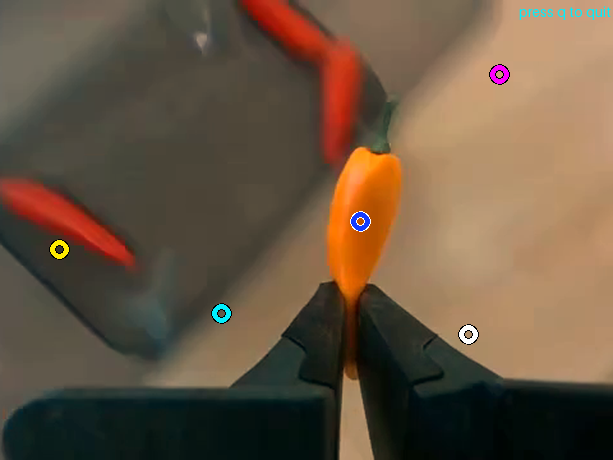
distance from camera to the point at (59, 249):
18.1 cm.
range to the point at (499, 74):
20.6 cm.
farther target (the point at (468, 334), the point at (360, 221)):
The point at (468, 334).
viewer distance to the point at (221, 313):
18.4 cm.
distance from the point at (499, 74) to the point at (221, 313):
17.9 cm.
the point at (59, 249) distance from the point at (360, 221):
14.6 cm.
